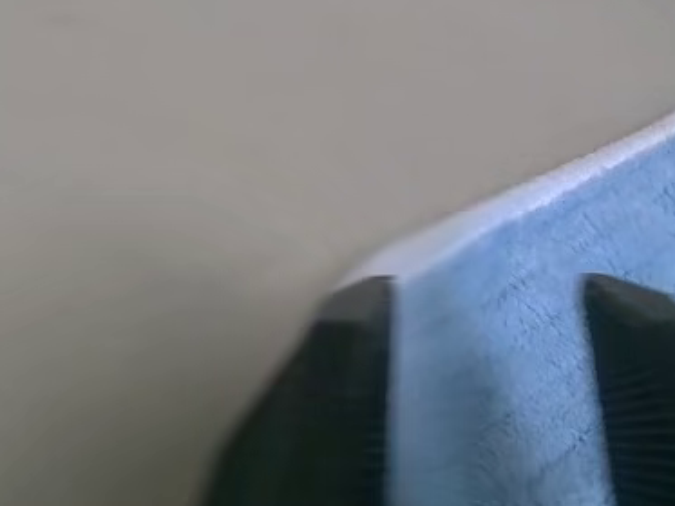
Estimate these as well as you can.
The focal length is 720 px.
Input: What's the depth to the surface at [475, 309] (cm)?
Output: 14.9cm
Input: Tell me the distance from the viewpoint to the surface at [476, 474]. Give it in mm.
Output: 124mm
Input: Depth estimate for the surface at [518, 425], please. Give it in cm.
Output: 13.2cm
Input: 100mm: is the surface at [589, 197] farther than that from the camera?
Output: yes
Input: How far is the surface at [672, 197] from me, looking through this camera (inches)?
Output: 7.8in
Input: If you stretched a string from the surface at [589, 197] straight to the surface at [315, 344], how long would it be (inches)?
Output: 5.1in
